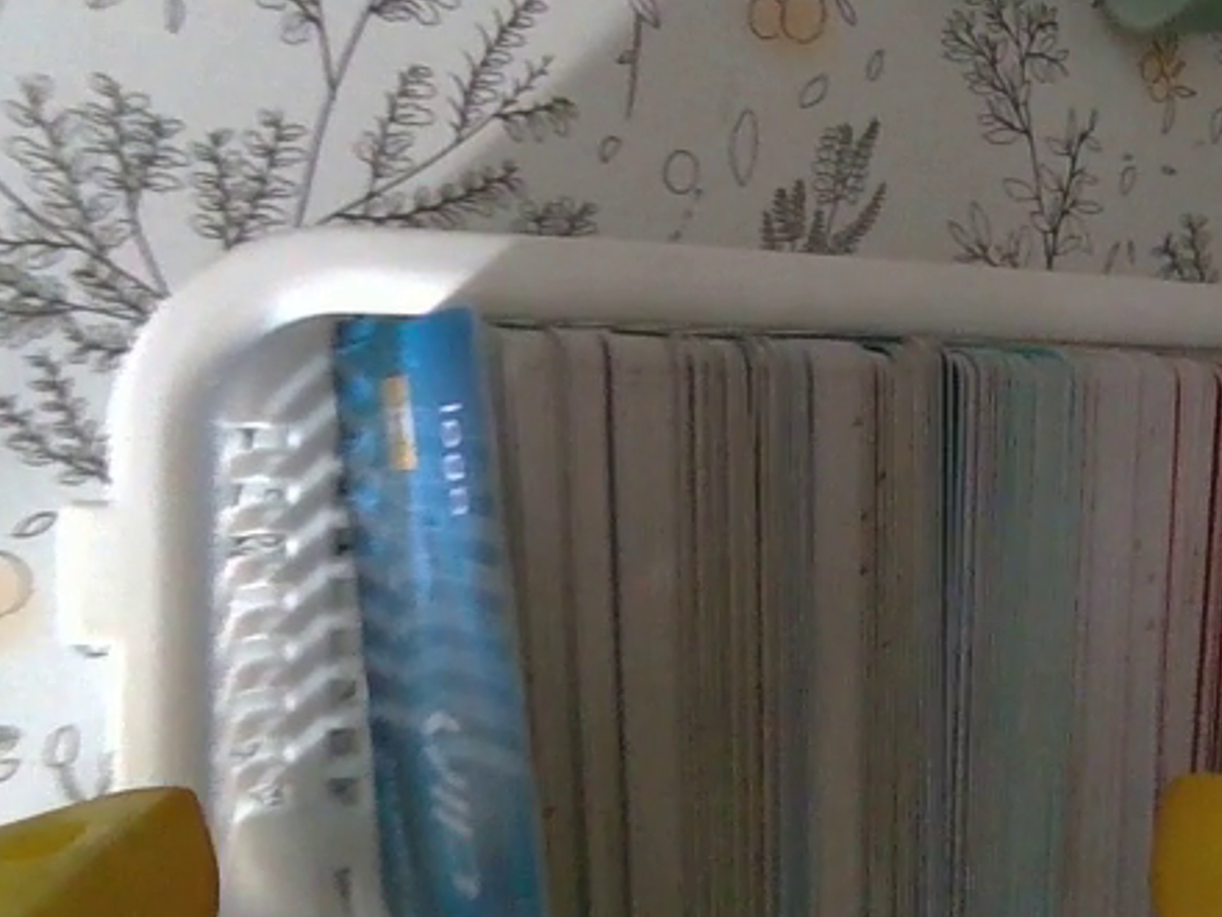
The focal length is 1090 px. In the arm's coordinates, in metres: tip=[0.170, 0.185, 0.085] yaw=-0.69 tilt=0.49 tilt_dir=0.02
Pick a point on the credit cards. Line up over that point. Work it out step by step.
Credit cards: at (442, 673)
Going straight down, the gripper lands at: (615, 753)
Offset right in the picture ~ -0.015 m
Offset up in the picture ~ 0.007 m
Picture right, in the arm's axes = (cos(yaw), sin(yaw)) = (cos(-0.69), sin(-0.69)) = (0.771, -0.637)
Picture up, in the arm's axes = (-sin(yaw), cos(yaw)) = (0.637, 0.771)
Move = offset right * picture right + offset up * picture up = -0.015 * (0.771, -0.637) + 0.007 * (0.637, 0.771) = (-0.007, 0.015) m
New position = tip + move = (0.170, 0.185) + (-0.007, 0.015) = (0.163, 0.200) m
Length of the move = sqrt((-0.007)**2 + 0.015**2) = 0.017 m
Lined up before the move (within 0.02 m)? 0.017 < 0.02, so yes
